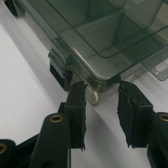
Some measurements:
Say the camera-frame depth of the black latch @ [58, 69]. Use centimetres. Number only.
11.5
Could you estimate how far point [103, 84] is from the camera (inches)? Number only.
3.7
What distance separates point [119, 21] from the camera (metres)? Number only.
0.129
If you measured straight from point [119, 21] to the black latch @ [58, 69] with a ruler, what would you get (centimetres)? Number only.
6.7
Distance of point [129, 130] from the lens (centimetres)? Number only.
7.6
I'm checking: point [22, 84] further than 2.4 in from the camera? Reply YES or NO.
YES.
